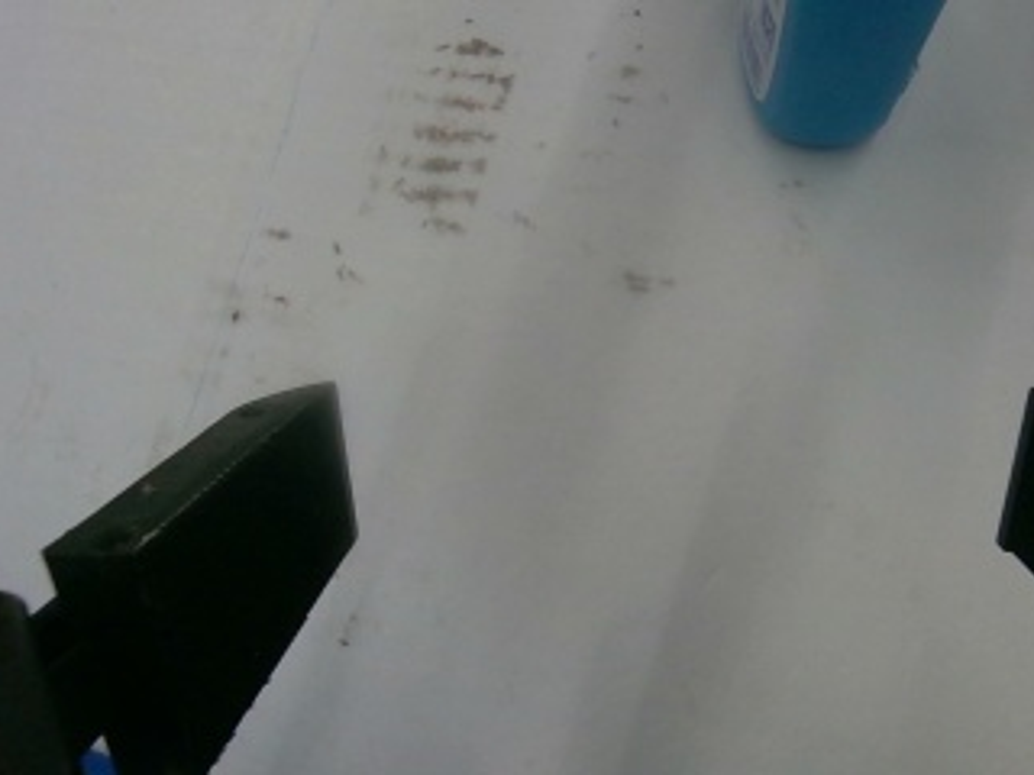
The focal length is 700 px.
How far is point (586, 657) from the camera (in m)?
0.20
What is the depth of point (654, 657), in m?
0.20
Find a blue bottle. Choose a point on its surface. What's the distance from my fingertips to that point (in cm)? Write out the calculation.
Where the fingertips would meet: pixel (668, 428), depth ≈ 11.2 cm
Blue bottle: pixel (828, 50), depth ≈ 18.0 cm
Ahead = object depth - fingertip depth = 18.0 - 11.2 = 6.8 cm
Right of the fingertips ≈ 4.8 cm
Down from the fingertips ≈ -9.4 cm
Straight-line distance = sqrt(ahead^2 + right^2 + down^2) = sqrt(6.8^2 + 4.8^2 + (-9.4)^2) = 12.6 cm
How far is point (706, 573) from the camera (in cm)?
20.6
